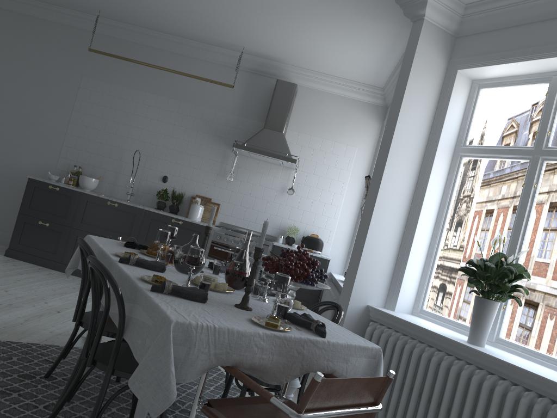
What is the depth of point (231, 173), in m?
6.423
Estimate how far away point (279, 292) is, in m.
2.188
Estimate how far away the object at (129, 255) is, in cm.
289.3
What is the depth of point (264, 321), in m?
2.078
